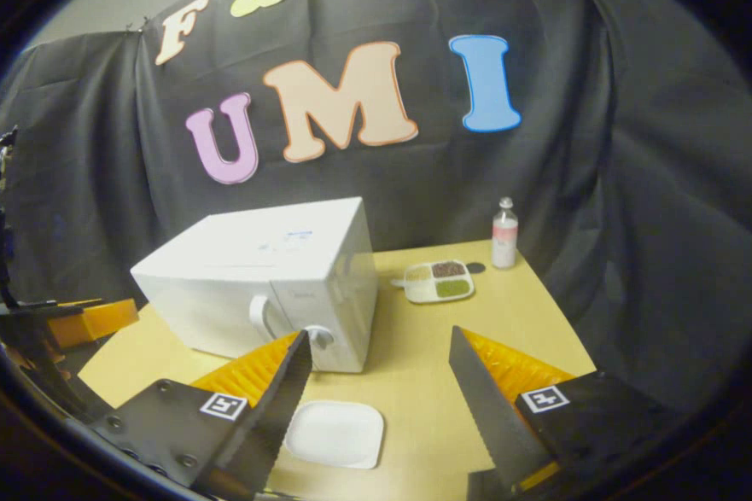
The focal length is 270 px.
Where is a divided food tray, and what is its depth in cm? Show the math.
Position in the image: (437, 282)
Endpoints: (400, 286), (472, 278)
Size in pixels = √((472 − 400)² + (286 − 278)²) = 72 px
Real size ≈ 17.2 cm
Distance = focal length × real size ÷ size in pixels = 270 × 17.2 ÷ 72 = 64.5 cm
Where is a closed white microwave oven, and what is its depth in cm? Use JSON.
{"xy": [272, 293], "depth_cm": 32.7}
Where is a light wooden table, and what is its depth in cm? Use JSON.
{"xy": [426, 386], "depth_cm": 35.8}
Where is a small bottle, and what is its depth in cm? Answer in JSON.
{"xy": [504, 232], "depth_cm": 56.7}
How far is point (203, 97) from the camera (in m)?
0.66
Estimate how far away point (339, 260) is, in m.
0.37
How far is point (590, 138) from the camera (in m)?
0.56
